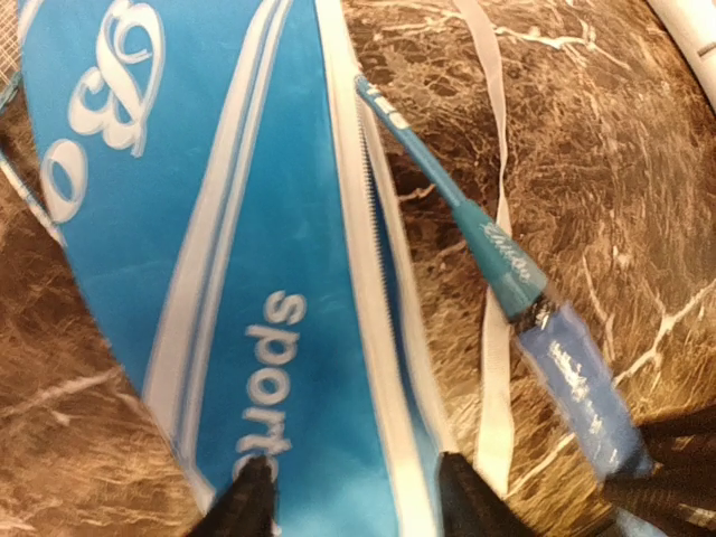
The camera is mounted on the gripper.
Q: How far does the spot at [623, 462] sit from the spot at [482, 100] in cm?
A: About 20 cm.
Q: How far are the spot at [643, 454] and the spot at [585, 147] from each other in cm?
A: Best guess: 19 cm.
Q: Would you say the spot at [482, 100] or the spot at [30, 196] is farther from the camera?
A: The spot at [482, 100] is farther.
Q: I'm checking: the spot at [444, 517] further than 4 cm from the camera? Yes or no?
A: yes
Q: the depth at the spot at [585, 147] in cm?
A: 21 cm, roughly.
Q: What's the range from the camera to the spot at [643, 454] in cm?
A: 12 cm or so.
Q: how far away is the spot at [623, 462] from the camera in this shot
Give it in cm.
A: Around 12 cm.
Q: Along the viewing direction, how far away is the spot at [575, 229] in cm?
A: It's about 20 cm away.
